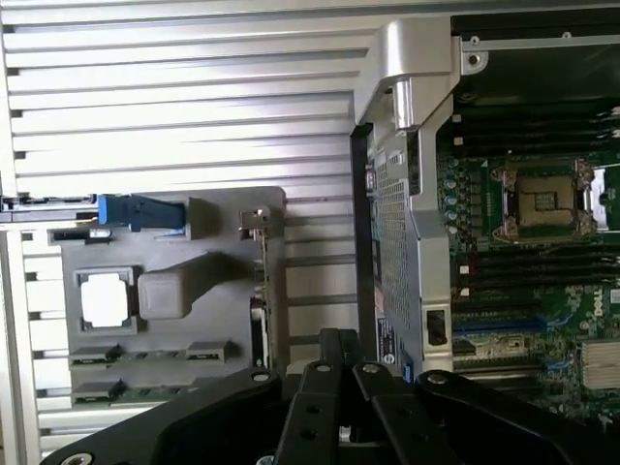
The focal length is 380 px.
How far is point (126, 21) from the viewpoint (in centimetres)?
37.1

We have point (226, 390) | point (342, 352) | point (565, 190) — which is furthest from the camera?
point (565, 190)

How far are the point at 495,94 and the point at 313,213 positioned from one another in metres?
0.196

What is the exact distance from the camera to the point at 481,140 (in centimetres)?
35.4

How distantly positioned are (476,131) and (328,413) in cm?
33.7

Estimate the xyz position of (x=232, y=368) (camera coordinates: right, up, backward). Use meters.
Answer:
(-0.076, -0.130, -0.375)

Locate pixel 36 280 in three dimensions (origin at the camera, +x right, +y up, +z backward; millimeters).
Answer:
(-276, -44, -381)

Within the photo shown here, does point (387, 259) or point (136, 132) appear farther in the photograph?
point (136, 132)

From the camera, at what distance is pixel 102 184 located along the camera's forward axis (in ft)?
1.240

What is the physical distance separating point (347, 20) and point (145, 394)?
1.358 ft

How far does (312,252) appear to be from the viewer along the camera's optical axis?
38.1 cm

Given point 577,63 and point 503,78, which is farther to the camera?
point 503,78

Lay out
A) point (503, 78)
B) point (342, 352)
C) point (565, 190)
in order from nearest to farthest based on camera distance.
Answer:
point (342, 352) < point (503, 78) < point (565, 190)

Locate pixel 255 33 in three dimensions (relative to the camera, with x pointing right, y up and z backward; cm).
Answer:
(-5.3, 19.9, -37.0)

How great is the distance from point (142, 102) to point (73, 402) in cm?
29.5

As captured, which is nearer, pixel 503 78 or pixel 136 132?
pixel 503 78

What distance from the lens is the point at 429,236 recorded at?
210 mm

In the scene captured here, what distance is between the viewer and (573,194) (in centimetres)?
35.7

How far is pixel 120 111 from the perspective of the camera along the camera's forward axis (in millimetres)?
375

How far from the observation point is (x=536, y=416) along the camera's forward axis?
8.7 centimetres

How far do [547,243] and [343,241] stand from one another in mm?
194

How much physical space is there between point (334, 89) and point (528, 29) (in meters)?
0.196

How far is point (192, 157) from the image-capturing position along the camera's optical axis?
0.377 m
